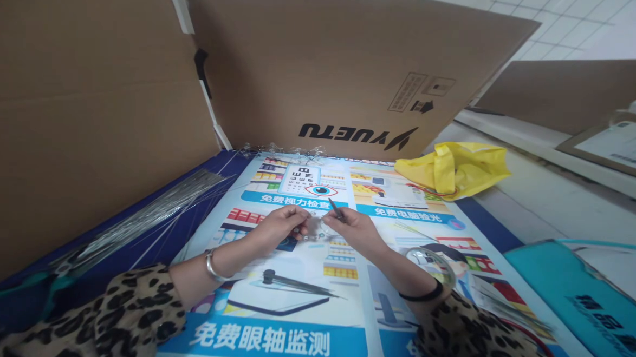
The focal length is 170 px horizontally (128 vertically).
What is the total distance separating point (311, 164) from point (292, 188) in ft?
0.482

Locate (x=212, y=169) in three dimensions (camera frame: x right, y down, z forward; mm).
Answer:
(-284, -32, 448)

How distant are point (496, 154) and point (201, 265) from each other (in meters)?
0.694

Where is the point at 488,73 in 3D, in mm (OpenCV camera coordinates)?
(396, -327, 420)

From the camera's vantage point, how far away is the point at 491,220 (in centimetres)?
45.8

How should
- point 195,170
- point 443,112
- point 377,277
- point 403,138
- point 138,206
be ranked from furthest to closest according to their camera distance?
point 403,138 > point 443,112 > point 195,170 > point 138,206 > point 377,277

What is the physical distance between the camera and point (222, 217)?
0.330 metres

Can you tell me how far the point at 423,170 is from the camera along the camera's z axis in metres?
0.526

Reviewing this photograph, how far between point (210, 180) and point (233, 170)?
7.0cm

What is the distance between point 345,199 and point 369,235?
0.579ft

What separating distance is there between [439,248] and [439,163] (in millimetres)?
277

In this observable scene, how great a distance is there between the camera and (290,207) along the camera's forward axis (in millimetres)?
306

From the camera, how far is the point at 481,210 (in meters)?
0.491

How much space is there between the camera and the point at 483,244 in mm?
381

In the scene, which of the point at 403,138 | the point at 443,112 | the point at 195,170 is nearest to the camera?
the point at 195,170

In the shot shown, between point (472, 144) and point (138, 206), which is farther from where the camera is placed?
point (472, 144)

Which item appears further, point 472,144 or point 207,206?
point 472,144

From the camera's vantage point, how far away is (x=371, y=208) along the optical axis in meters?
0.420

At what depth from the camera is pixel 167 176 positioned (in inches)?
14.45

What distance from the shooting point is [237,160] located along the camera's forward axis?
0.508 m

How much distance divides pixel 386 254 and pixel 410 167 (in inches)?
16.13

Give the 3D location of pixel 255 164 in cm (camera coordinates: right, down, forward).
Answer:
(-18.8, -5.6, 49.9)

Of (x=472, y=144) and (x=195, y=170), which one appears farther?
(x=472, y=144)
